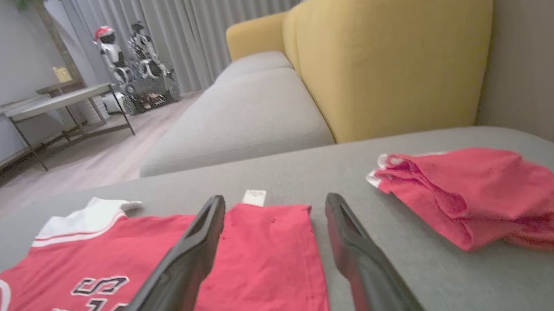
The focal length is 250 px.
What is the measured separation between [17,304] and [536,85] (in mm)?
849

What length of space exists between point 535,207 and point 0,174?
328.8 cm

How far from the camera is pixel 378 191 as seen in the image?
1.048 feet

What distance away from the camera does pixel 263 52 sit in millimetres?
2770

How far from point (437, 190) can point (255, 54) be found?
108.61 inches

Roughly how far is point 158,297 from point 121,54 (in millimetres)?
4038

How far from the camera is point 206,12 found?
3.397 metres

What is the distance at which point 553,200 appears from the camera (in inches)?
7.54

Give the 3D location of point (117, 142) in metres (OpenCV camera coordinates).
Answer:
(-1.390, -0.117, 2.204)

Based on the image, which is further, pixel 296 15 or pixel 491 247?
pixel 296 15

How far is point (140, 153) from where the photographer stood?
1816 millimetres

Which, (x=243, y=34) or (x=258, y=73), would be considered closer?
(x=258, y=73)

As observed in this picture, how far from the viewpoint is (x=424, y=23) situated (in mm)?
505

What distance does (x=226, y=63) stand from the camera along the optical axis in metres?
3.654

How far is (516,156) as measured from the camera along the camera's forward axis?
0.878 ft

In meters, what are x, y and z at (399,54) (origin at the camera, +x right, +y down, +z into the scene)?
(0.242, -0.199, 0.527)

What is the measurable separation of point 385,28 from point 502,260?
0.449 m

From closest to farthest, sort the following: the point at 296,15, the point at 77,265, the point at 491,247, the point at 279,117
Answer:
the point at 491,247, the point at 77,265, the point at 279,117, the point at 296,15

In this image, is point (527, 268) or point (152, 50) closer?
point (527, 268)

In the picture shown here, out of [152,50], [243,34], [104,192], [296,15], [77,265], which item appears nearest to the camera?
[77,265]

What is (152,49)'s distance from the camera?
319.4 centimetres

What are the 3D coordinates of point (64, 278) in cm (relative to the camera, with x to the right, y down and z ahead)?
(-25.8, 14.8, 28.2)

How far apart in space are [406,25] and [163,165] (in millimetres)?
644
